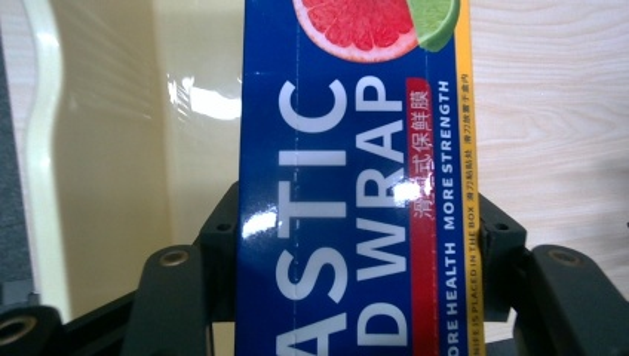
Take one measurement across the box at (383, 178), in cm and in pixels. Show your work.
Real size: about 5.2 cm
Edge pixels: (241, 178), (475, 178)
Apparent size = 475 - 241 = 234 px
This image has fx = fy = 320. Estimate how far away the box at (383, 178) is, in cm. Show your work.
Distance from the camera = focal length * real size / apparent size = 320 * 5.2 / 234 = 7.1 cm
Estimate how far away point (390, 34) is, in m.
0.073
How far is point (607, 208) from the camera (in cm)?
38.7
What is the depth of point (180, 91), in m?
0.270
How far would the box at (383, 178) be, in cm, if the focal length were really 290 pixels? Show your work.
Distance from the camera = focal length * real size / apparent size = 290 * 5.2 / 234 = 6.4 cm
